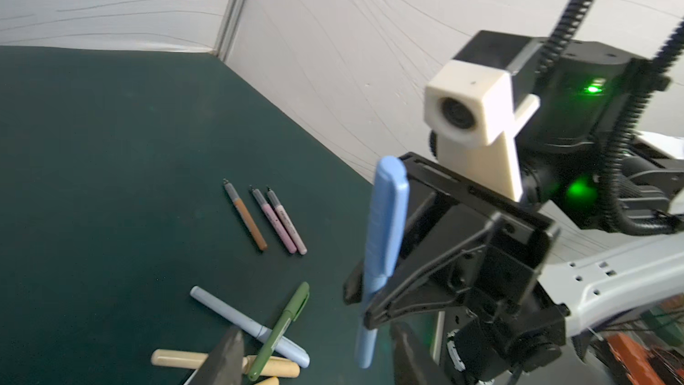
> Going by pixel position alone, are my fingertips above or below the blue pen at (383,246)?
below
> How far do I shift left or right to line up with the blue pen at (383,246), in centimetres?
right 3.2 centimetres
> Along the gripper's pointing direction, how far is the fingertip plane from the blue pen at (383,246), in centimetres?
4.7 centimetres
